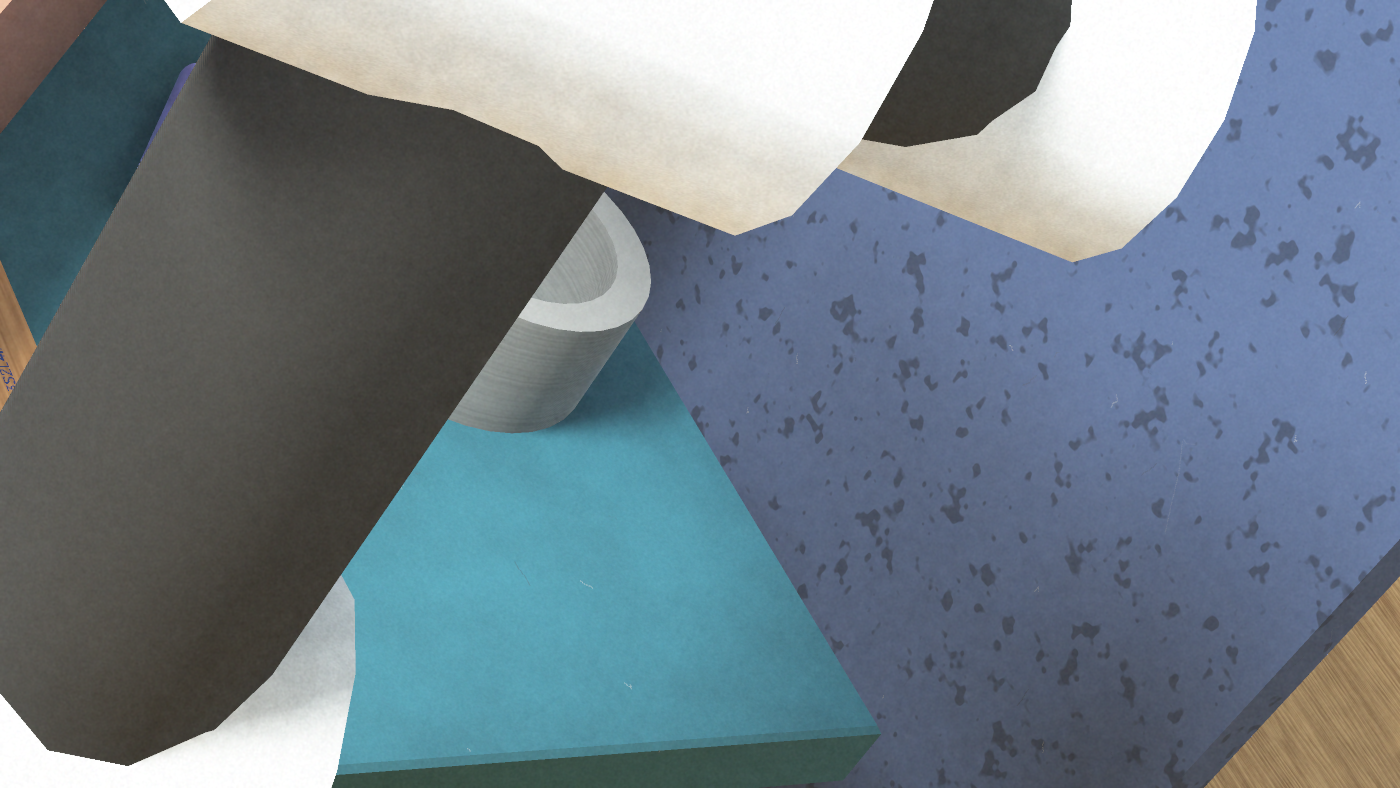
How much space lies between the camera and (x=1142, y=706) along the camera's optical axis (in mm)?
1170

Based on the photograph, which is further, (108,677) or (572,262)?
(572,262)

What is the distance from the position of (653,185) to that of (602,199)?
0.526 metres

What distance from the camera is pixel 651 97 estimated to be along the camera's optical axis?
0.535 metres

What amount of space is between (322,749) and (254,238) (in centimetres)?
14.8

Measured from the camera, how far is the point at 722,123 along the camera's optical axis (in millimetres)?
540

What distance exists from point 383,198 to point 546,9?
0.059 metres

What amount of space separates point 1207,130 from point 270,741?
0.870ft

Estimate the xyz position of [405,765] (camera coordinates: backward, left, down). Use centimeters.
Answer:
(-91.3, 8.4, 10.6)

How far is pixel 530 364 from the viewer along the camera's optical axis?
40.40 inches

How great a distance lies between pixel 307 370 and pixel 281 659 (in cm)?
10.7

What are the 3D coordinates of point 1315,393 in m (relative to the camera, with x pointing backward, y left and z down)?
(-1.113, -0.215, 0.000)

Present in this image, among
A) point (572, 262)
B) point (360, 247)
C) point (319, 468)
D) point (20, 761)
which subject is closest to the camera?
point (360, 247)

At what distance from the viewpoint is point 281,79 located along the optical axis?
560mm

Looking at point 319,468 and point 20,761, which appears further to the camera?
point 20,761

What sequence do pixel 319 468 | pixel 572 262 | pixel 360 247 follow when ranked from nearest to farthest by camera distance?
pixel 360 247 < pixel 319 468 < pixel 572 262

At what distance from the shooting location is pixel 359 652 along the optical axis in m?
0.936

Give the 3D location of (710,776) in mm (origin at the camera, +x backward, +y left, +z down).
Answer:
(-1005, -3, 120)

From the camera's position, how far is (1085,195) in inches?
30.15

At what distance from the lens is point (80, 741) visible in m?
0.654

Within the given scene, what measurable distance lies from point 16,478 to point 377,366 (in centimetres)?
9.0

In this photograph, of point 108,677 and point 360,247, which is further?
point 108,677

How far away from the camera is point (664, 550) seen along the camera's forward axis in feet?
3.431
